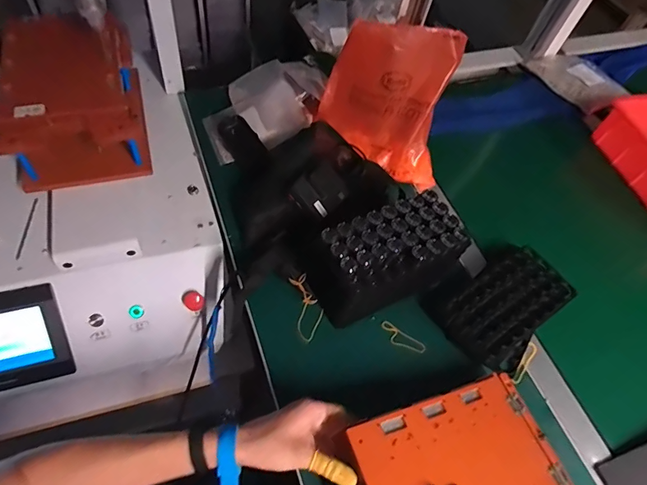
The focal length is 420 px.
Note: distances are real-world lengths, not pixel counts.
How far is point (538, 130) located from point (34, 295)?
998 millimetres

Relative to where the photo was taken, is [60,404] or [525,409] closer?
[525,409]

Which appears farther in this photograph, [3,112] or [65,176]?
[65,176]

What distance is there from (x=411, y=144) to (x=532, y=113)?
0.40 m

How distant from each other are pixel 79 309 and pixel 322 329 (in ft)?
1.19

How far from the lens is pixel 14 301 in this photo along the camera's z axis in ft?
1.87

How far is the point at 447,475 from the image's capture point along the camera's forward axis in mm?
450

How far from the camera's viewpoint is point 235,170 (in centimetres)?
72.5

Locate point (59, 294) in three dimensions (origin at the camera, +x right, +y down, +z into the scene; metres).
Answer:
(-0.388, 0.077, 0.589)

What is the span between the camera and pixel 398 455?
1.447 ft

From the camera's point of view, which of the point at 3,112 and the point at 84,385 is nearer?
the point at 3,112

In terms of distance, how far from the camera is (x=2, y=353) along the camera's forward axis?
571 millimetres

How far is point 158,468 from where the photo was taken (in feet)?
1.39

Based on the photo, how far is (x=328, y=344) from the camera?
0.59 metres

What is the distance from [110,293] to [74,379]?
14.9 cm

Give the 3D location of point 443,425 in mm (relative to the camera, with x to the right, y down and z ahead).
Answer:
(134, 207, 484)

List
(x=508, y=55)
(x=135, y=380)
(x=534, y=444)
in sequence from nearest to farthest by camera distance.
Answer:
(x=534, y=444), (x=135, y=380), (x=508, y=55)

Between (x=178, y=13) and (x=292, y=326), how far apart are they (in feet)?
4.13

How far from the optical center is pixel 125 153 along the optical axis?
0.63m

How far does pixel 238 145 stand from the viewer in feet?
2.44

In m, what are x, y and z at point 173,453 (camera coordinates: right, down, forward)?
(-0.157, 0.221, 0.426)

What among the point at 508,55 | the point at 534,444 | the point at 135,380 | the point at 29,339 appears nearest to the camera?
the point at 534,444

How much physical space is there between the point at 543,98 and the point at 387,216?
599mm
